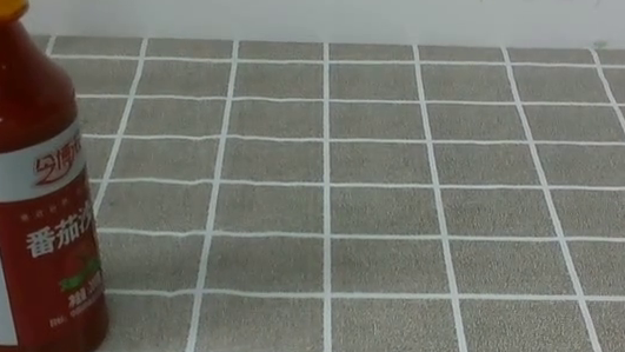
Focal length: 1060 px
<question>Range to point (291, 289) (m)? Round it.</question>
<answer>0.43 m.</answer>
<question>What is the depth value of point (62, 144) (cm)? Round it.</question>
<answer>34 cm.</answer>
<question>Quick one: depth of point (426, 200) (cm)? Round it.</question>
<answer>49 cm.</answer>
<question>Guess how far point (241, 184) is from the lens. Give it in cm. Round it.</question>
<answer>49 cm.</answer>
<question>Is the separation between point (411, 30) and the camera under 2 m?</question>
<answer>Yes.</answer>
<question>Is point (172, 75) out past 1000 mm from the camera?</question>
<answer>No.</answer>
